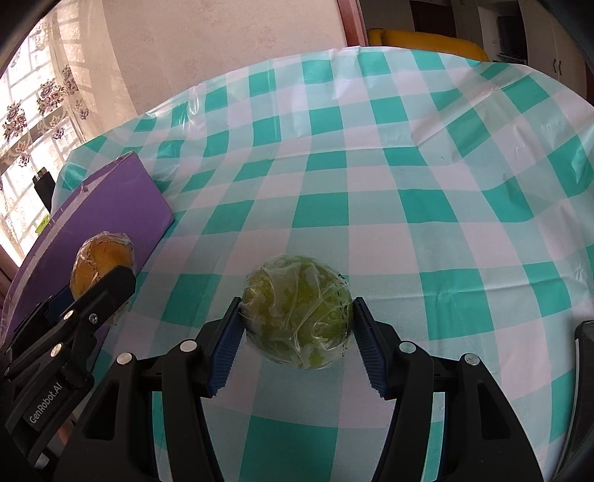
Operator: Is the gripper opening of 5 inches too narrow to fit around the green fruit at (296, 301)?
Robot: nope
Operator: Vertically in the frame, which direction is the teal-and-white checked cloth at (438, 178) from the green fruit at (296, 301): down or up?
Robot: up
Operator: The green fruit at (296, 301) is fixed in place. Closer to the camera or farther from it: which way does the teal-and-white checked cloth at (438, 178) have to go to reach it?
Robot: closer
Operator: Going by the photo, to move the green fruit at (296, 301) to where the teal-and-white checked cloth at (438, 178) is, would you go right or left?
Robot: right
